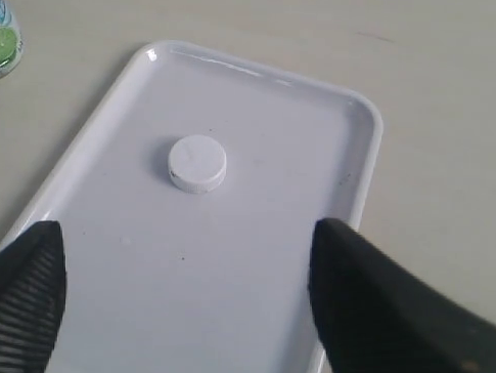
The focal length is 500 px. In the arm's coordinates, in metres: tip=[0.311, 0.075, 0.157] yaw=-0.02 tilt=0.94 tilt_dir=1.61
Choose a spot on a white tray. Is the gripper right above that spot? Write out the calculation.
White tray: pixel (188, 292)
Going straight down, the gripper lands at: (202, 368)
Error right in the picture ≈ -0.008 m
Error up in the picture ≈ 0.040 m
Picture right, in the arm's axes = (cos(yaw), sin(yaw)) = (cos(-0.02), sin(-0.02)) = (1.000, -0.020)
Picture up, in the arm's axes = (-sin(yaw), cos(yaw)) = (0.020, 1.000)
Move = error right × picture right + error up × picture up = -0.008 × (1.000, -0.020) + 0.040 × (0.020, 1.000) = (-0.007, 0.040) m
Target = tip + move = (0.311, 0.075) + (-0.007, 0.040) = (0.304, 0.115) m
Distance to move = √((-0.007)² + 0.040²) = 0.041 m
Lined up (within 0.02 m)? 0.041 ≥ 0.02, so no
